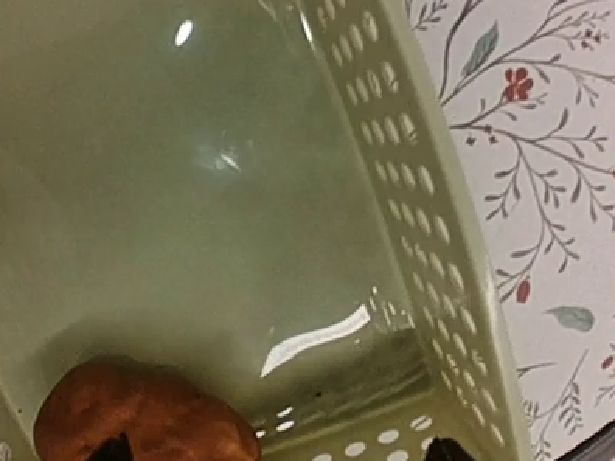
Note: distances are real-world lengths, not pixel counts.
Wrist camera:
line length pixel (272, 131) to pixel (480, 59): 93 mm
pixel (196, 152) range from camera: 202 mm
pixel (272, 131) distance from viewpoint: 203 mm
